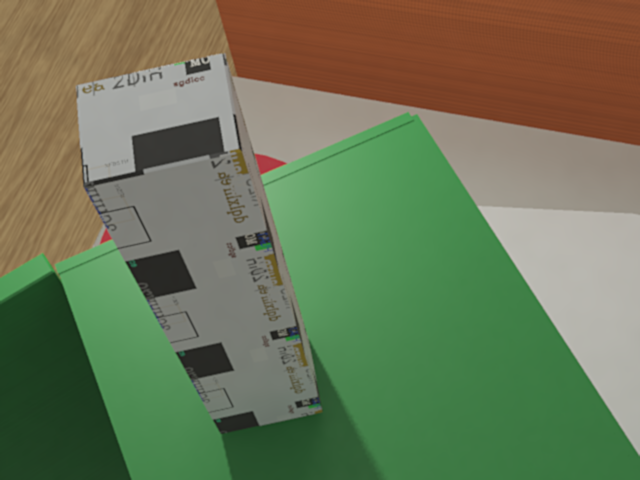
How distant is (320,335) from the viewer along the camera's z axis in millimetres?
481

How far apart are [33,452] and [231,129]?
0.396 metres

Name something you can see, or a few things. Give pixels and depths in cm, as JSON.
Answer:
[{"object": "box", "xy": [199, 235], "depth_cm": 32.6}]

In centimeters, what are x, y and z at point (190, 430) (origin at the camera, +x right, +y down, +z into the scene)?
(-5.8, 8.5, 46.4)

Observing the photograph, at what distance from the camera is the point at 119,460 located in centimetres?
69.8

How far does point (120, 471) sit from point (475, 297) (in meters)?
0.336

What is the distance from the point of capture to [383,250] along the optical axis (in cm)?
50.1

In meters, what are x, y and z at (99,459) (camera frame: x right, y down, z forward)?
(-0.145, 0.144, 0.682)

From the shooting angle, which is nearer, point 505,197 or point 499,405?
point 499,405

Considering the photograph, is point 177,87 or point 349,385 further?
point 349,385

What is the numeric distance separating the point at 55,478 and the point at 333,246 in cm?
28.2

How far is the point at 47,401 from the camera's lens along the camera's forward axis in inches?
23.53

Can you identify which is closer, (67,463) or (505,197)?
(67,463)

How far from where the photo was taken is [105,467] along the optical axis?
694mm

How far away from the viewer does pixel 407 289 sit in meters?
0.488

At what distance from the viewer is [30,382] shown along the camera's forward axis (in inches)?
22.62

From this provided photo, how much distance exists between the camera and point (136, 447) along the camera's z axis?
18.23 inches

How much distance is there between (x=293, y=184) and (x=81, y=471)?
27.5cm
